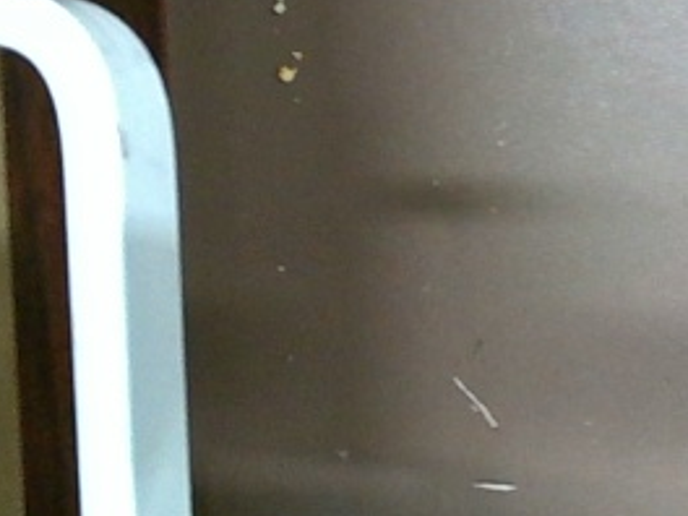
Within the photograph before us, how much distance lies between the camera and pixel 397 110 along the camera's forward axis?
26.6 cm

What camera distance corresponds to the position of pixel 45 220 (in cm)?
16.7

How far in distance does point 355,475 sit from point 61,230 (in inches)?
5.59

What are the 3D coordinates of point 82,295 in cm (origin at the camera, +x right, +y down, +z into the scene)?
(-3.0, 0.4, 12.8)

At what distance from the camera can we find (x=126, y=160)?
0.127 metres

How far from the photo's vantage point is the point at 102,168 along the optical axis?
127 millimetres

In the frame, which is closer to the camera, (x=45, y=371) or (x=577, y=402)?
(x=45, y=371)

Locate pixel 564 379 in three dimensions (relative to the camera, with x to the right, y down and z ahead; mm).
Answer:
(57, 31, 258)

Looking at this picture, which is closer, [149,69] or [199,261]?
[149,69]

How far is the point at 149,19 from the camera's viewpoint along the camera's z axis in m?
0.278

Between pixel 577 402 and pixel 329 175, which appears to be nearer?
pixel 577 402

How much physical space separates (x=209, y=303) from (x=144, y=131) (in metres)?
0.171

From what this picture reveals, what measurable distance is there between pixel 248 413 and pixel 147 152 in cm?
17.8

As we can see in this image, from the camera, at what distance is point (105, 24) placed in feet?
0.437

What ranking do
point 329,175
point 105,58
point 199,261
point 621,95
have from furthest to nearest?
point 199,261
point 329,175
point 621,95
point 105,58

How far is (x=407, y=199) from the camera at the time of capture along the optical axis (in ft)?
0.882

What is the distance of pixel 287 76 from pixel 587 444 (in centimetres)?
12.6

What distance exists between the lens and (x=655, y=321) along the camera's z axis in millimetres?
245

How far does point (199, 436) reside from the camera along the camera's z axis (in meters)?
0.307

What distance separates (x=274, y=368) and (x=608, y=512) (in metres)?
0.100

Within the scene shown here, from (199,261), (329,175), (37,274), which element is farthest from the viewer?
(199,261)

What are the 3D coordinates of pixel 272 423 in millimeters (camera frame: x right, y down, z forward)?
(-19, 46, 296)

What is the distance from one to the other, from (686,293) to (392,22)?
103 millimetres
